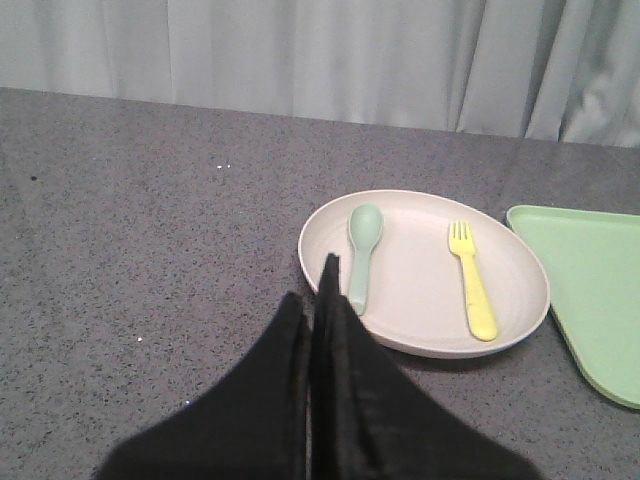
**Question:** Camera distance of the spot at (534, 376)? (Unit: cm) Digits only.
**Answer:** 38

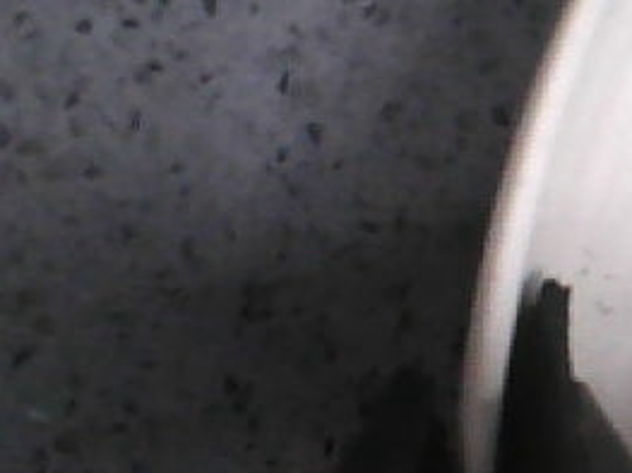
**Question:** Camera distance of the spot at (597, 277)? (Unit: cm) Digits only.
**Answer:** 14

